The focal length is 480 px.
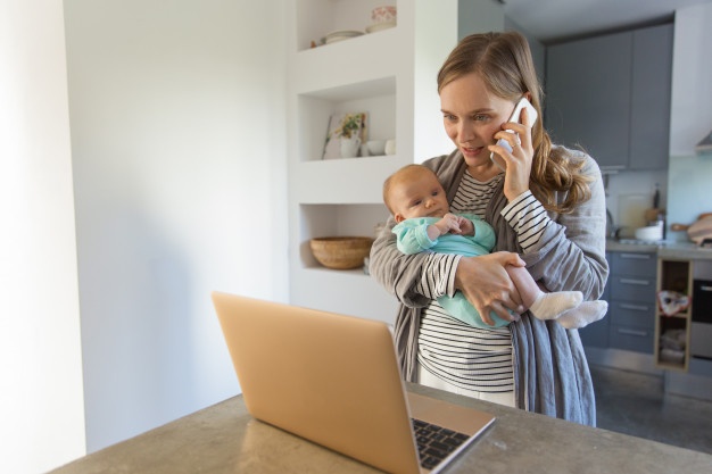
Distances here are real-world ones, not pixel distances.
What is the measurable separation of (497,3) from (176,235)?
2.48 meters

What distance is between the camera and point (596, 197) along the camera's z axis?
1016 mm

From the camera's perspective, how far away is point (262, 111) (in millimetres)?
2373

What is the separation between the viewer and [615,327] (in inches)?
136

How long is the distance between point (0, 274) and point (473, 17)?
102 inches

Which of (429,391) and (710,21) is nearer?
(429,391)

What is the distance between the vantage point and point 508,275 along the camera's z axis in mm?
937

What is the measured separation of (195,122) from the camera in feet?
6.64

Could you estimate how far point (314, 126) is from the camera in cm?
260

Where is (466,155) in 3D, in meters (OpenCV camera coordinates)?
(0.26, -0.19, 1.10)

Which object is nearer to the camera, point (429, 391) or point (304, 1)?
point (429, 391)

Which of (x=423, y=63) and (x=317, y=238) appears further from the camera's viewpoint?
(x=317, y=238)

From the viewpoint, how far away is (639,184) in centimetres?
377

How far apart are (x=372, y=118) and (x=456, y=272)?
5.73ft

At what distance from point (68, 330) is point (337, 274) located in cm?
118

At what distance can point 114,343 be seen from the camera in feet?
5.74

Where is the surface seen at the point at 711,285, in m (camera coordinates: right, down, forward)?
(2.14, 0.29, 2.87)

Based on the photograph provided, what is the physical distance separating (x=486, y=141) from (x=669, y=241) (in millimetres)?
3099

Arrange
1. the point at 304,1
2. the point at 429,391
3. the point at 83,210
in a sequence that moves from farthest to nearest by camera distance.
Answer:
1. the point at 304,1
2. the point at 83,210
3. the point at 429,391

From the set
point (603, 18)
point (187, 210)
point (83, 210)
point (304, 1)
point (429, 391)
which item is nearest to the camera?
point (429, 391)

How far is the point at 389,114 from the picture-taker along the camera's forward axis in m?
2.49

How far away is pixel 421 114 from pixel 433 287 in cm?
132

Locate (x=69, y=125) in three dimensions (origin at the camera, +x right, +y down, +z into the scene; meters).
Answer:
(-0.96, -0.37, 1.60)
